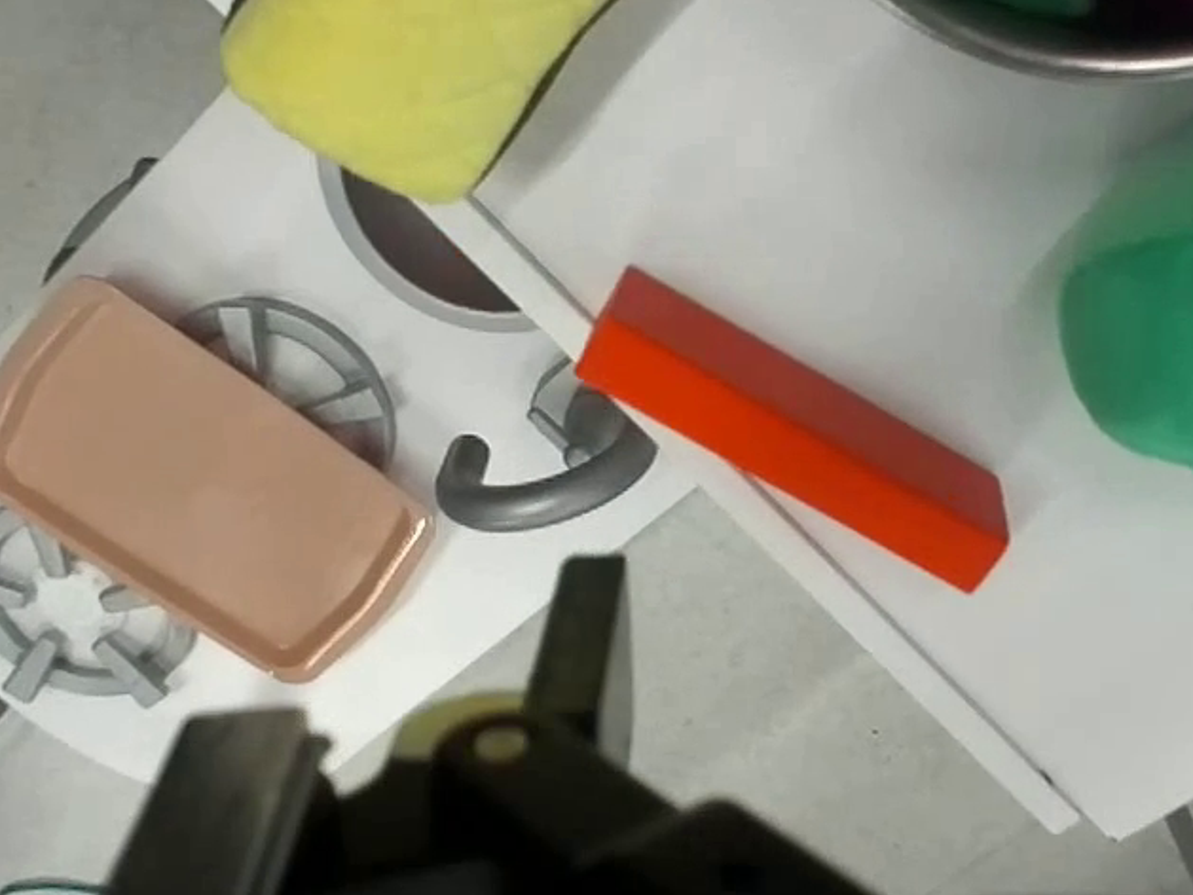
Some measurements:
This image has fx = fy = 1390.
Question: Identify the larger of the smooth red rectangular bar and the pink rectangular tray.
A) the pink rectangular tray
B) the smooth red rectangular bar
Answer: A

Question: Which lies at a shorter distance from the camera: the round silver metal pot or the grey curved faucet?
A) the grey curved faucet
B) the round silver metal pot
Answer: B

Question: Calculate the distance from the grey curved faucet at column 560, row 503 to the round silver metal pot at column 1108, row 63.
A) 15.2 inches
B) 4.2 inches
C) 8.0 inches
Answer: A

